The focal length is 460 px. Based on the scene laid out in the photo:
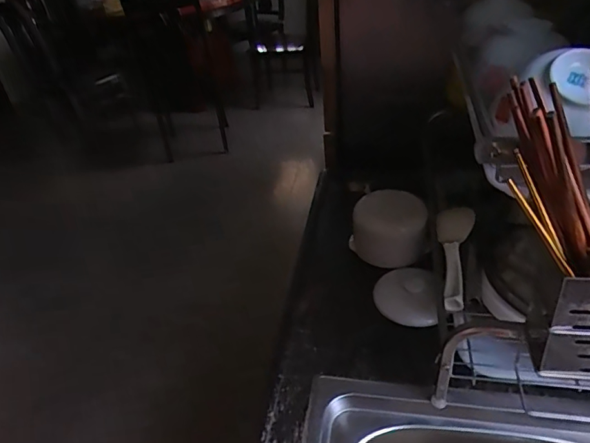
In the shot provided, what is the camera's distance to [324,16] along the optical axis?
893mm

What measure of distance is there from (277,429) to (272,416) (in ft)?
0.064

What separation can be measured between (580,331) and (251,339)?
5.761ft

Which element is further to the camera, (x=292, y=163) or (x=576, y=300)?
(x=292, y=163)

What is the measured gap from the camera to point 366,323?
67.6 centimetres

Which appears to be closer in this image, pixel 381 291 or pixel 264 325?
pixel 381 291

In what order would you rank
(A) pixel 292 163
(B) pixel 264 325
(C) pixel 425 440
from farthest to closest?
1. (A) pixel 292 163
2. (B) pixel 264 325
3. (C) pixel 425 440

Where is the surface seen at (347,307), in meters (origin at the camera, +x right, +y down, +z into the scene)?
(0.080, 0.132, 0.708)

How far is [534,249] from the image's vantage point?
611mm

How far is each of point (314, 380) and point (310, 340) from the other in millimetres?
73

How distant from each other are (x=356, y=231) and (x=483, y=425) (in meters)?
0.334

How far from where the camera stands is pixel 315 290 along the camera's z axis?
0.754 meters

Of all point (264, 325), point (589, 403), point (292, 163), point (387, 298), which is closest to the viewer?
point (589, 403)

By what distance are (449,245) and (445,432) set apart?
0.251 m

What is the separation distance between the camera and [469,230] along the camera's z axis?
2.231 ft

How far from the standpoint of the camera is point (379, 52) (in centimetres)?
99.2

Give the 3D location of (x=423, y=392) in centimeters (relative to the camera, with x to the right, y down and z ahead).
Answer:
(15.8, 21.0, 56.9)

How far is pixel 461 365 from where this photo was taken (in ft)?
1.786

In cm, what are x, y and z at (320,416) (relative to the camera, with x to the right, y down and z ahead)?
(3.1, 23.5, 55.8)

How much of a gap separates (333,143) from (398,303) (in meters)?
0.489

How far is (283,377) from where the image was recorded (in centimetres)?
60.7

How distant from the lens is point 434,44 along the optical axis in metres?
0.918

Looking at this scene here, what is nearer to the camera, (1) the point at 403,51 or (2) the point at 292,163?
(1) the point at 403,51
